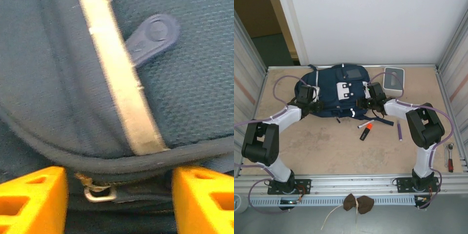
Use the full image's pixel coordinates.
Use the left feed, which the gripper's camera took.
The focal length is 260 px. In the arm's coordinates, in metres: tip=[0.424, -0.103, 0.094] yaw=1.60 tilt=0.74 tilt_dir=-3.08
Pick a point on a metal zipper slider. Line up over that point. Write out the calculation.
Metal zipper slider: pixel (99, 193)
Where the gripper would land: (117, 176)
Gap right in the picture ≈ -0.006 m
Gap up in the picture ≈ -0.006 m
Picture right, in the arm's axes = (cos(yaw), sin(yaw)) = (cos(1.60), sin(1.60)) = (-0.029, 1.000)
Picture up, in the arm's axes = (-sin(yaw), cos(yaw)) = (-1.000, -0.029)
Move = gap right · picture right + gap up · picture up = -0.006 · (-0.029, 1.000) + (-0.006) · (-1.000, -0.029) = (0.006, -0.006) m
Target = tip + move = (0.424, -0.103) + (0.006, -0.006) = (0.430, -0.109) m
Length of the move = √(0.006² + (-0.006)²) = 0.008 m
Lined up already (within 0.02 m)? 0.008 < 0.02, so yes
